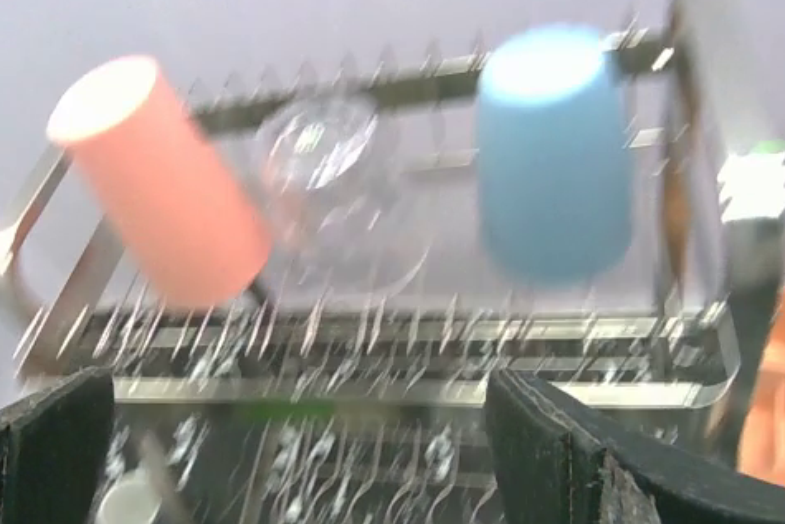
Sorting the image centre and the light-blue tumbler by x ascending, which comes first, the object or the centre?
the centre
With respect to the light-blue tumbler, does a rightward slide of the gripper in the camera image move it away from it or toward it?
toward it
